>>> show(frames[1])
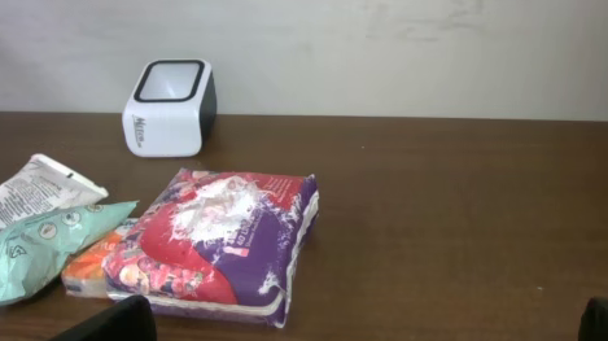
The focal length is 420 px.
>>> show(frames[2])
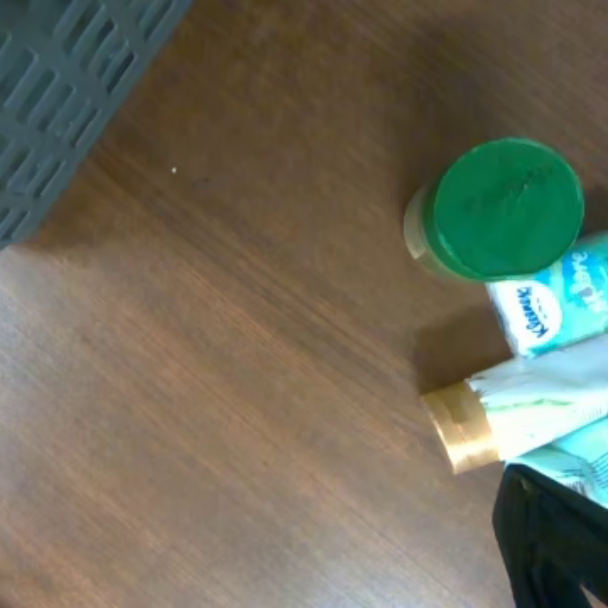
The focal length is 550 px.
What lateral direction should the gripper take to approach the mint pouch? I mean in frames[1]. left
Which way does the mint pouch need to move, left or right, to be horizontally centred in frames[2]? left
